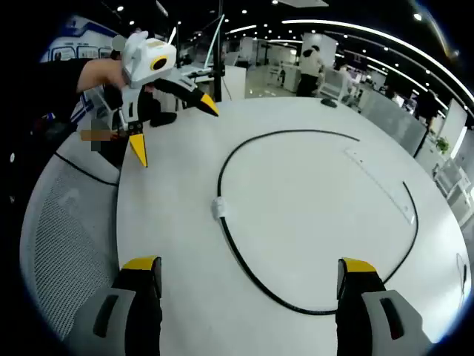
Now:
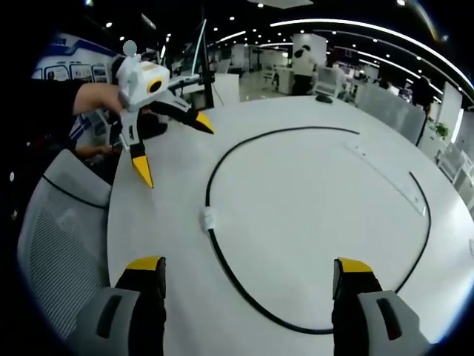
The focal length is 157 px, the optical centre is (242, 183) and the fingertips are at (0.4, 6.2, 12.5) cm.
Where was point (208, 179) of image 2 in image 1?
[219, 171]
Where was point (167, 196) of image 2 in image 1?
[177, 185]
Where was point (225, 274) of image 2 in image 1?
[235, 258]
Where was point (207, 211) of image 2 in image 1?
[219, 201]
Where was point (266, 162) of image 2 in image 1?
[274, 158]
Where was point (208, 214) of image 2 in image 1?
[219, 203]
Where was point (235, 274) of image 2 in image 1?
[244, 259]
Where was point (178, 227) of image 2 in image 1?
[190, 214]
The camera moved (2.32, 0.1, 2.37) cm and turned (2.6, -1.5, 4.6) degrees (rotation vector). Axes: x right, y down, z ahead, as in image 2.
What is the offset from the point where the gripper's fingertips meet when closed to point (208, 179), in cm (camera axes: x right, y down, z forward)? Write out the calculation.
In image 1: (219, 171)
Lens distortion: small
Corrected for the turn = (219, 171) rotated by (-2.6, 1.5, -4.6) degrees = (223, 180)
Parallax in x = 223 − 208 = 15 px
Pixels from centre = 223 − 242 = -19 px
Depth = (focal length × move right − pixels from centre × move ahead) ÷ parallax = (157 × 2.32 − (-19) × 2.37) ÷ 15 = (364.24 − (-45.03)) ÷ 15 = 409.27 ÷ 15 = 27.3 cm
Right of the camera = (x − centre x) × depth ÷ focal length = (208 − 242) × 27.3 ÷ 157 = -5.9 cm
Down from the camera = (y − centre y) × depth ÷ focal length = (179 − 183) × 27.3 ÷ 157 = -0.7 cm
Offset = (right, down, depth) − fingertips = (-5.9, -0.7, 27.3) − (0.4, 6.2, 12.5) = (-6.3, -6.9, 14.8) cm
Between the fingers? no
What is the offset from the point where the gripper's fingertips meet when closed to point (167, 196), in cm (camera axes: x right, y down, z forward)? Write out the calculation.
In image 1: (177, 185)
Lens distortion: too large to triangulate
Estimated depth ≈ 25.0 cm
Right of the camera ≈ -13.1 cm
Down from the camera ≈ 2.3 cm
Offset = (right, down, depth) − fingertips = (-13.1, 2.3, 25.0) − (0.4, 6.2, 12.5) = (-13.5, -3.9, 12.5) cm
Between the fingers? no
